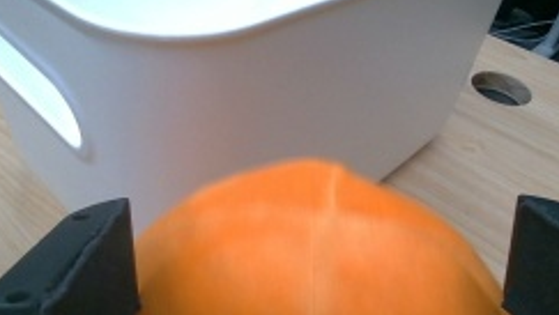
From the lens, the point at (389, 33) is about 18.9 cm away.
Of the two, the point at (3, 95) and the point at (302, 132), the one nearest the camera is the point at (302, 132).
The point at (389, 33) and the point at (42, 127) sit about 14.6 cm from each other.
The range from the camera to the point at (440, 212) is 30.1 cm.
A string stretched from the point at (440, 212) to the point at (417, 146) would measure 4.3 cm.
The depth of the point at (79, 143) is 18.1 cm.
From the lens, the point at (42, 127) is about 21.0 cm away.
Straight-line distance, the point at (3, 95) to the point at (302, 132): 14.7 cm.
